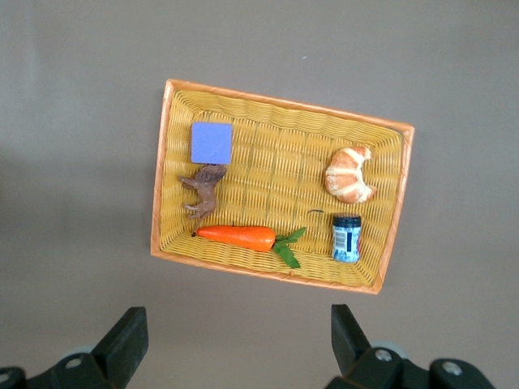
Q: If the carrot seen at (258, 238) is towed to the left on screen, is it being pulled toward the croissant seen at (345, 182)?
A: No
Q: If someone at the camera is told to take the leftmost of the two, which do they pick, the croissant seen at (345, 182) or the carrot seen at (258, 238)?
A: The carrot
